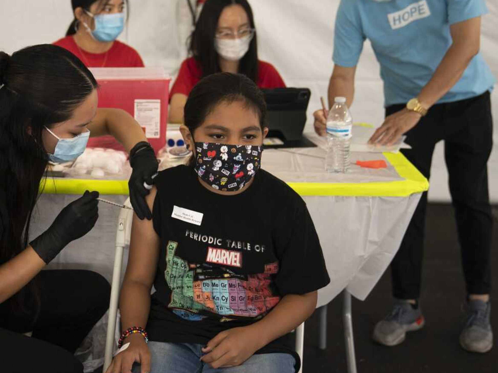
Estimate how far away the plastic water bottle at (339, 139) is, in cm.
210.2
